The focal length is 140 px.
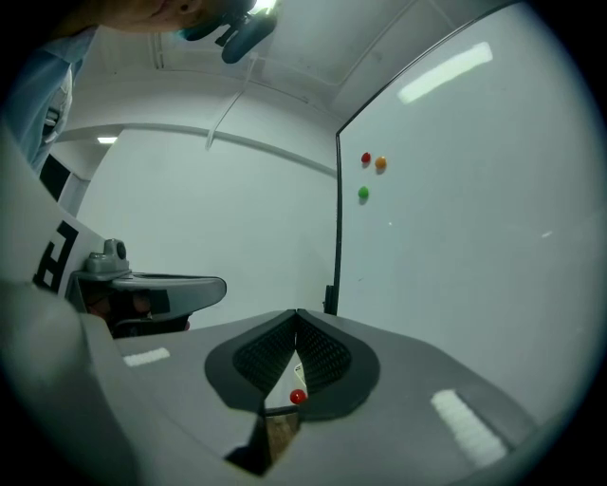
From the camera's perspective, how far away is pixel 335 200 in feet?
4.002

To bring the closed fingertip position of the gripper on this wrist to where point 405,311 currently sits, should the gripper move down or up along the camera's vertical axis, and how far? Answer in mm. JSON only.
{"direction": "down", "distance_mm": 57}

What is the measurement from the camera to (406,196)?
21.9 cm

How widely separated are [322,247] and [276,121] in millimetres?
1214

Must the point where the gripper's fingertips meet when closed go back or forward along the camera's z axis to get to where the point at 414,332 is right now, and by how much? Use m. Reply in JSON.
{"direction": "forward", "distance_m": 0.053}

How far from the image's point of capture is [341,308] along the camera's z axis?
1.016ft

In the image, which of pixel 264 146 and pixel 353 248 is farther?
pixel 264 146

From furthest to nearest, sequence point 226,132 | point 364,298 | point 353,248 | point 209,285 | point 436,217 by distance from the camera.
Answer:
point 226,132 → point 353,248 → point 364,298 → point 436,217 → point 209,285

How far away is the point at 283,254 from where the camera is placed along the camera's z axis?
0.940 meters

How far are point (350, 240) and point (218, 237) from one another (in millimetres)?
787

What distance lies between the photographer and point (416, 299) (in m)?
0.173

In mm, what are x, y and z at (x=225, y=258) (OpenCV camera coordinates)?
(-471, 104, 796)

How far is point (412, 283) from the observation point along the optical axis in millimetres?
187

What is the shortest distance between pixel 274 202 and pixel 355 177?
73.5cm

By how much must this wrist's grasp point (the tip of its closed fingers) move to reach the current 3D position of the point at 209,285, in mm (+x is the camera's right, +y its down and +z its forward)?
(-81, -12, 9)

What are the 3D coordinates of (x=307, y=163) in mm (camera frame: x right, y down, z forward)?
(36, -685, 1178)

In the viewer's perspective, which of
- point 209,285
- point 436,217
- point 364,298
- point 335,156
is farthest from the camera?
point 335,156

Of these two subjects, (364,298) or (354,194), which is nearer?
(364,298)

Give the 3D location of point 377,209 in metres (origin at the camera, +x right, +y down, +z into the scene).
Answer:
(0.153, -0.067, 0.277)

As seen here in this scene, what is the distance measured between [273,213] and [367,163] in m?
0.754

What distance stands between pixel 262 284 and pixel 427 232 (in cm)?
85.1

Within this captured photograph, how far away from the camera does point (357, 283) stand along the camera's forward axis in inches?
11.39

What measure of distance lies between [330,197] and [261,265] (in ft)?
2.622

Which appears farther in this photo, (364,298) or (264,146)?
(264,146)

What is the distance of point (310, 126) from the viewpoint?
1.243 m

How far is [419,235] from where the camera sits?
190 millimetres

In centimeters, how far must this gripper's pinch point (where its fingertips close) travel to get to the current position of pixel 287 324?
1.5
